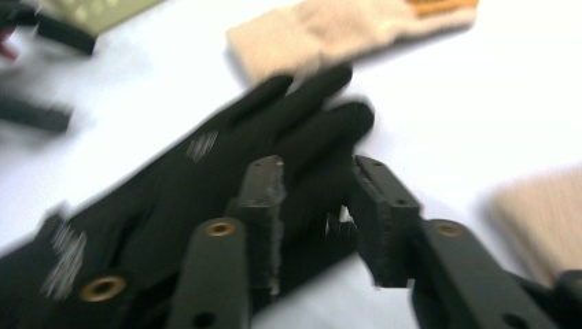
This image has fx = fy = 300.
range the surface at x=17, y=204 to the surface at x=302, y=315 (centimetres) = 19.0
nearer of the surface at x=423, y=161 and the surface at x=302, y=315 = surface at x=302, y=315
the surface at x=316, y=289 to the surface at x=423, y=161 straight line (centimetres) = 9.3
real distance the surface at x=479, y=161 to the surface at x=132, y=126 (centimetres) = 22.7
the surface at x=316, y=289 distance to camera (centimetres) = 13.8
